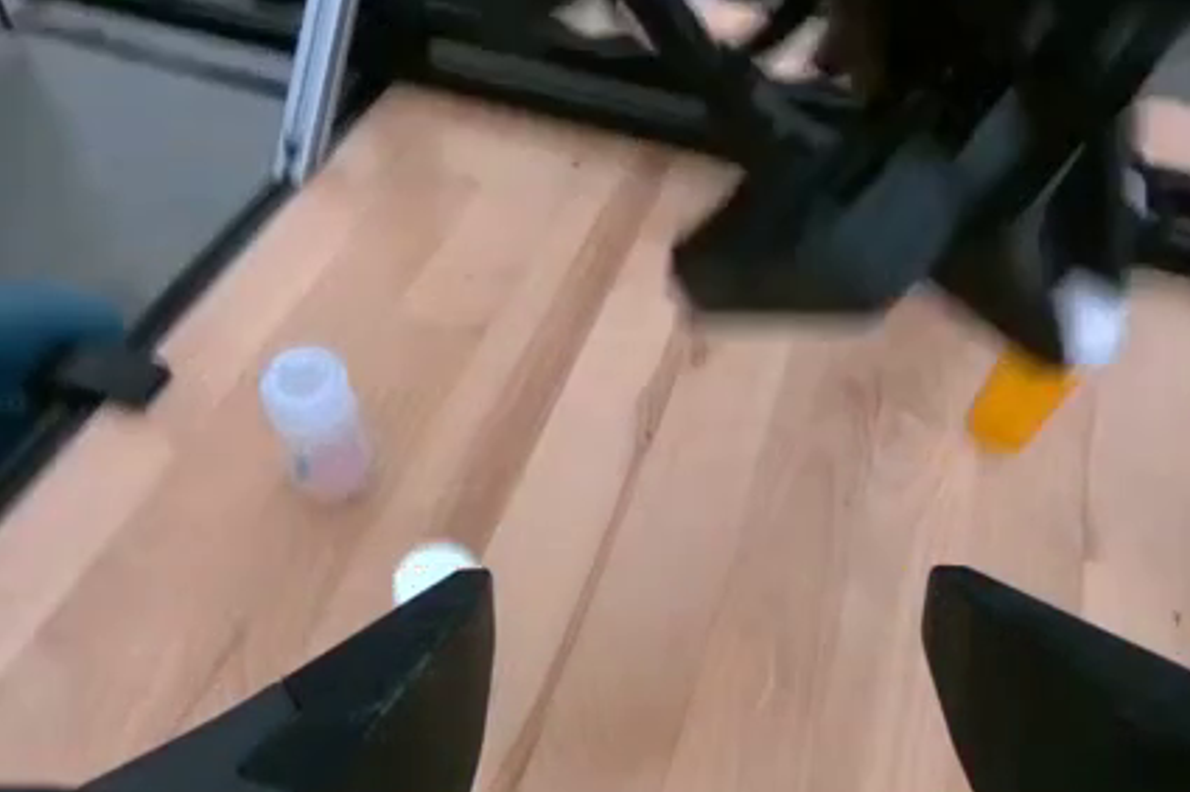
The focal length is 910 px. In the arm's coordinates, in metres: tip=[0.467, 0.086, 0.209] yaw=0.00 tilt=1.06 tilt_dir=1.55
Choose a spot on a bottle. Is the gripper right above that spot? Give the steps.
Bottle: pixel (309, 396)
Going straight down, the gripper lands: below the image
Error right in the image ≈ -0.117 m
Error up in the image ≈ 0.167 m
Image right, in the arm's axes = (cos(yaw), sin(yaw)) = (cos(0.00), sin(0.00)) = (1.000, 0.000)
Image up, in the arm's axes = (-sin(yaw), cos(yaw)) = (0.000, 1.000)
Move = error right × image right + error up × image up = -0.117 × (1.000, 0.000) + 0.167 × (0.000, 1.000) = (-0.117, 0.167) m
Goal = tip + move = (0.467, 0.086) + (-0.117, 0.167) = (0.350, 0.253) m
Length of the move = √((-0.117)² + 0.167²) = 0.204 m
Lined up (within 0.02 m)? 0.204 ≥ 0.02, so no
